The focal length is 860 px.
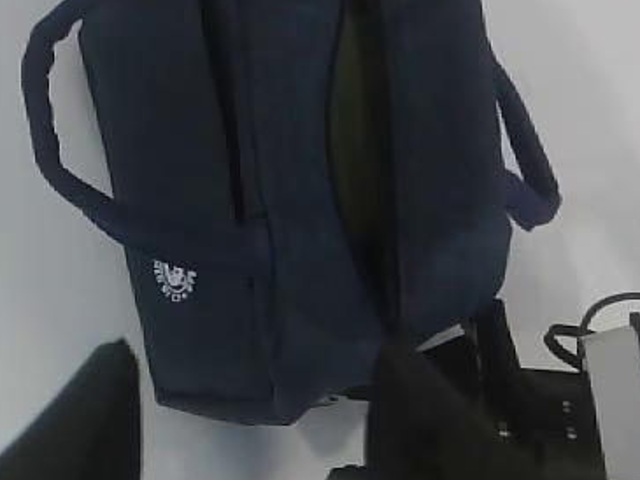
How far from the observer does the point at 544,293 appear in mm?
521

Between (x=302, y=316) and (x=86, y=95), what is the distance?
173 millimetres

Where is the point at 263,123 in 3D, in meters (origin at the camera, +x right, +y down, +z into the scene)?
(-0.019, -0.041, 0.297)

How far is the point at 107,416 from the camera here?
9.5 centimetres

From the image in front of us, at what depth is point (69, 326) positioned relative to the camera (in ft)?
1.272

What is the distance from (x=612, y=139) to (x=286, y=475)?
0.295m

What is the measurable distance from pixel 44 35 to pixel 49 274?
0.111 m

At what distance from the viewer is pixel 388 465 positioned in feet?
0.354

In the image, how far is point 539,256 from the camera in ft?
1.716

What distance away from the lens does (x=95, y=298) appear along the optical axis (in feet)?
1.296

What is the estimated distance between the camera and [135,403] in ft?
0.365

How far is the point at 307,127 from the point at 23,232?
159mm

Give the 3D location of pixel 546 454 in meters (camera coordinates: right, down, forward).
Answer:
(0.086, 0.082, 0.353)

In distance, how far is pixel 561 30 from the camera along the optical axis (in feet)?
1.811

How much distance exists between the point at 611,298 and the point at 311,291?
29.7cm

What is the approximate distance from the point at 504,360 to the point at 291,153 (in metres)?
0.132

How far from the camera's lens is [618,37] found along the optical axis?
57.2cm

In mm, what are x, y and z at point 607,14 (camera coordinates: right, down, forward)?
(185, -146, 570)
